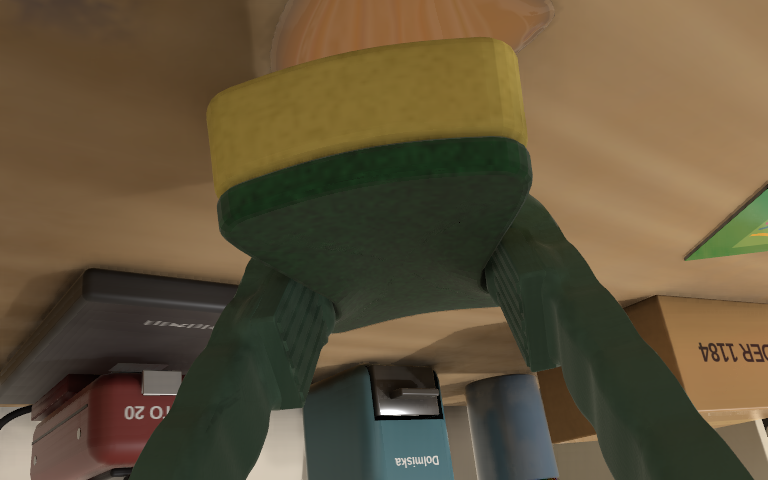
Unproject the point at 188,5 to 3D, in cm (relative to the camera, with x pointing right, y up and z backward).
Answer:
(-4.7, 5.6, -15.8)

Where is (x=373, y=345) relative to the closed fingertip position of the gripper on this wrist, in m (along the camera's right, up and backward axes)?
(-0.013, -0.071, -0.310)

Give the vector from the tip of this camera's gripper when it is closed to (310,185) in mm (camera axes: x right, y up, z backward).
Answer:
(-19, 17, 53)

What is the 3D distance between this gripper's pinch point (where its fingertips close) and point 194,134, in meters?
0.082

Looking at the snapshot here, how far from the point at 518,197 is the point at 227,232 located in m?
0.057

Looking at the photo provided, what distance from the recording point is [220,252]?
11.63 inches

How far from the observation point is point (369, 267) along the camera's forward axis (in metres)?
0.162

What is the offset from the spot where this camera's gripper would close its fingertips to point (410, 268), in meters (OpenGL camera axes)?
(0.002, -0.001, 0.009)

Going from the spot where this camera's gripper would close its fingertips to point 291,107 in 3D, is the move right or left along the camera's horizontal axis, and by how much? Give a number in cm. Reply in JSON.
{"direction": "left", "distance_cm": 2.3}

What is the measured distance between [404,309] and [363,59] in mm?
91

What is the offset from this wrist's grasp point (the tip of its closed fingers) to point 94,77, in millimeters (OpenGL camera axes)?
(-83, 50, -1)

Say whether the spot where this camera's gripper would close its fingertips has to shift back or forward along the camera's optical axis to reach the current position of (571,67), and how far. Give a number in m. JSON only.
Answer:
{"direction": "forward", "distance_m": 0.023}

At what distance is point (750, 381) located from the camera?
1.521ft

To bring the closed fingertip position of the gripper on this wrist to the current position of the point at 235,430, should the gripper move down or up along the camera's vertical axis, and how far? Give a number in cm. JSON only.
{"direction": "down", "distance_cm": 3.0}

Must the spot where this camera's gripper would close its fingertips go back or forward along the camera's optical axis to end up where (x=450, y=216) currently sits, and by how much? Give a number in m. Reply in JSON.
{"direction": "back", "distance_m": 0.039}

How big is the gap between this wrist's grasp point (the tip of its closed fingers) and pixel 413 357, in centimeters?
37.4

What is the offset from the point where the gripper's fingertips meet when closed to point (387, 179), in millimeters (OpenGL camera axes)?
(-5, 18, 55)

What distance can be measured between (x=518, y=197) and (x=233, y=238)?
57 mm

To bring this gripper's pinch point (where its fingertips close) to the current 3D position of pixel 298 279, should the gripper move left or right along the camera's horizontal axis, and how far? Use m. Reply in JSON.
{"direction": "left", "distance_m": 0.025}

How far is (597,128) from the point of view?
235 millimetres
